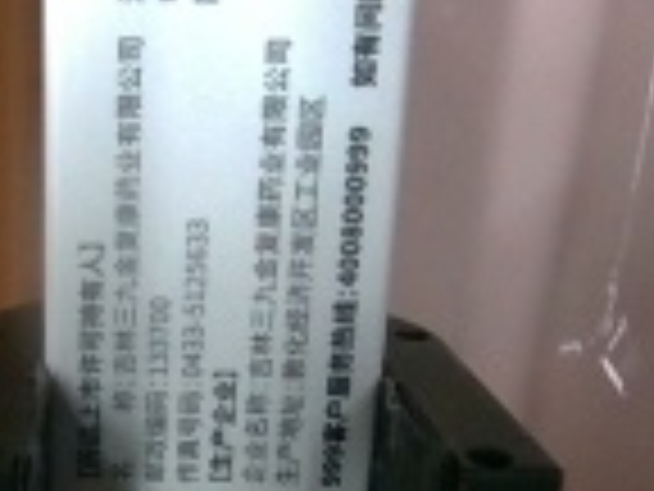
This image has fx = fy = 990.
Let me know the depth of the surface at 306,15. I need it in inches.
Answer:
Depth: 3.2 inches.
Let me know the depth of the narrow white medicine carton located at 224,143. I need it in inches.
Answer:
Depth: 3.2 inches.
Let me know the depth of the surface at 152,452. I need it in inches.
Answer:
Depth: 3.4 inches.
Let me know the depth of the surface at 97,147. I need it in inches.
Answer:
Depth: 3.1 inches.
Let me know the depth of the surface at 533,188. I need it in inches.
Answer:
Depth: 7.2 inches.
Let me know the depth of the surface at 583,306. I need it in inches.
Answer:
Depth: 7.5 inches.
